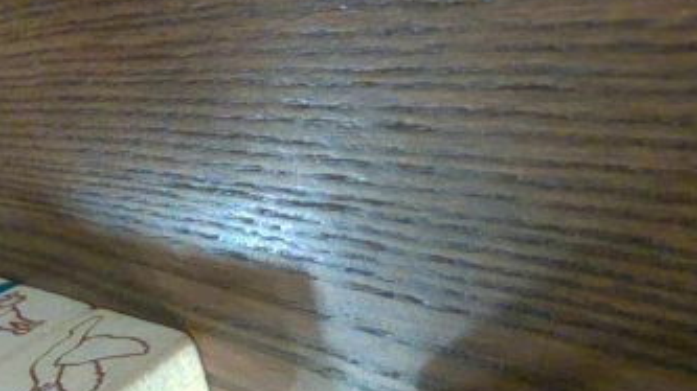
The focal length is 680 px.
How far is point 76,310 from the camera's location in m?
0.14

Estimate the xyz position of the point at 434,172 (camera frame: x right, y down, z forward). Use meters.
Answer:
(0.010, -0.003, 0.080)

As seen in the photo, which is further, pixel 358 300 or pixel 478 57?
pixel 358 300

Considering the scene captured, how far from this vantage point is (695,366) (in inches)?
2.70

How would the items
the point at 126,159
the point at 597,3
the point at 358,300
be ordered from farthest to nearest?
the point at 126,159
the point at 358,300
the point at 597,3

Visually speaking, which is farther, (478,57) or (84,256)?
(84,256)

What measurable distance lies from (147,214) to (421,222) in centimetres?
5.5

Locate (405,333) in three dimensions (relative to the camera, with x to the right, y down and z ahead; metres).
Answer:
(0.008, 0.019, 0.091)

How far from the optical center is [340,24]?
0.263 ft

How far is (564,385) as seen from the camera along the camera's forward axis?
0.08 metres

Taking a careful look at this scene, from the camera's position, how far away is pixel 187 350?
12.0 cm

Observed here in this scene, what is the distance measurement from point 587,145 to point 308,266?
0.147ft

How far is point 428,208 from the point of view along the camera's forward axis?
0.08 metres

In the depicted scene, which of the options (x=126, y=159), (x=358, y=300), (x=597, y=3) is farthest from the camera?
(x=126, y=159)

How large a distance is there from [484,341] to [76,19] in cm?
8.0

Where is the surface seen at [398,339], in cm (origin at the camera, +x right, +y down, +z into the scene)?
(0.7, 2.0, 9.2)

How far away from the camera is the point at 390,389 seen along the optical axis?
9.7 centimetres

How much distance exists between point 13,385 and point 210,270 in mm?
39

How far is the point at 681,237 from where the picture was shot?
65 millimetres

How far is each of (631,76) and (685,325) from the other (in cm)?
2.6

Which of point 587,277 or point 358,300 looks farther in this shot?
point 358,300

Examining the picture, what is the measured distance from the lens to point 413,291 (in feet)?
0.29
